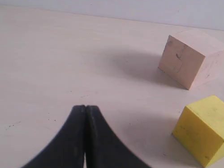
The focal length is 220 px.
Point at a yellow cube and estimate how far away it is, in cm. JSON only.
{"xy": [205, 129], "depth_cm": 27.2}
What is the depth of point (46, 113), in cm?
33.7
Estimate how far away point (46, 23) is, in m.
0.591
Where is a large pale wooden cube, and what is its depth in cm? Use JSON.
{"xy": [191, 58], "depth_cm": 39.1}
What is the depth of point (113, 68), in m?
0.449
